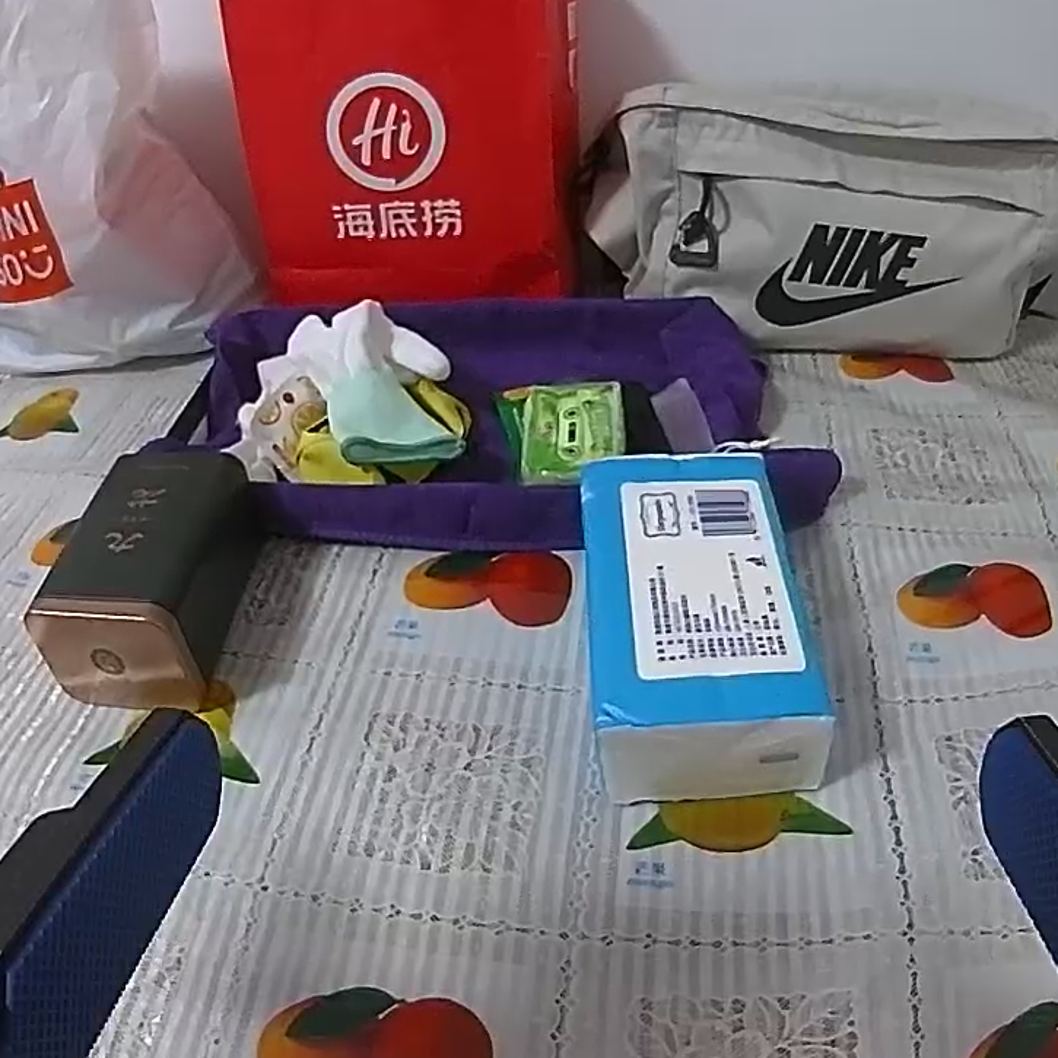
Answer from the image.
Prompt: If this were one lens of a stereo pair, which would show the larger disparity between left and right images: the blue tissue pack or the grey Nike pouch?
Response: The blue tissue pack

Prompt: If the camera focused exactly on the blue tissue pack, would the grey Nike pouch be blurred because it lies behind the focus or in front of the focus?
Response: Behind the focus

